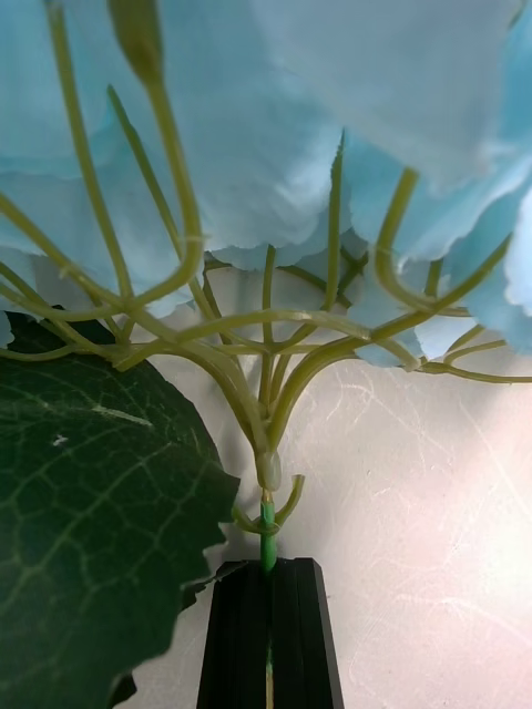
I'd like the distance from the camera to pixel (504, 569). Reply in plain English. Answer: In this image, the depth of pixel (504, 569) is roughly 11.8 centimetres.
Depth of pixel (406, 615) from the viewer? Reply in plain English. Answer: Pixel (406, 615) is at a depth of 11.5 centimetres.
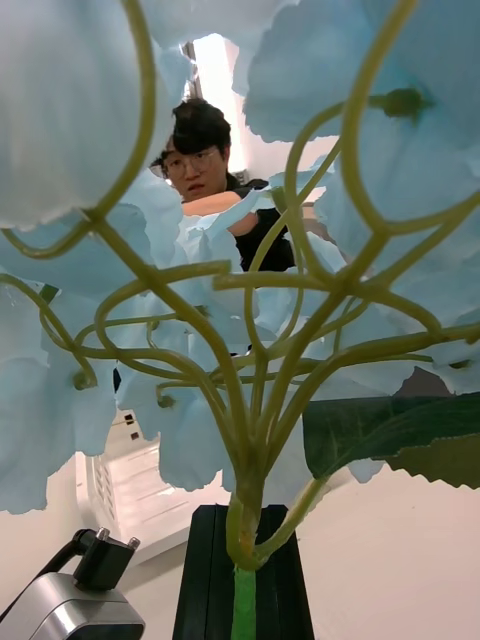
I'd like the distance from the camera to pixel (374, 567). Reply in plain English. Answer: In this image, the depth of pixel (374, 567) is roughly 46.4 centimetres.
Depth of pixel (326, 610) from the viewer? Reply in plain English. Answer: Pixel (326, 610) is at a depth of 43.0 centimetres.
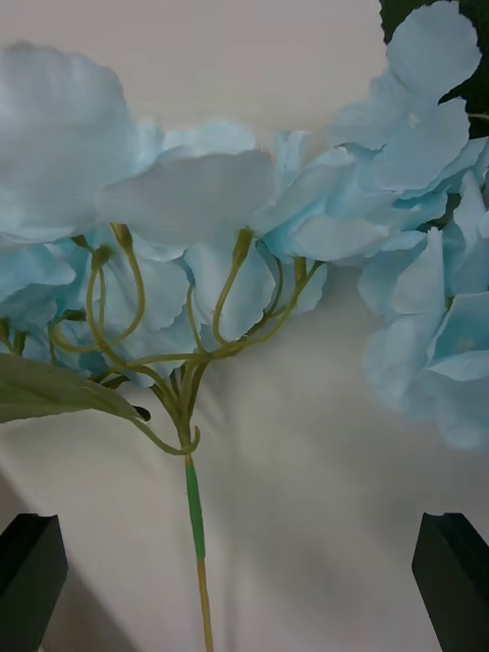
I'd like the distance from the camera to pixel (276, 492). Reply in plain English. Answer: In this image, the depth of pixel (276, 492) is roughly 16.2 centimetres.
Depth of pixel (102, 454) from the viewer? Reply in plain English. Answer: Pixel (102, 454) is at a depth of 17.0 centimetres.
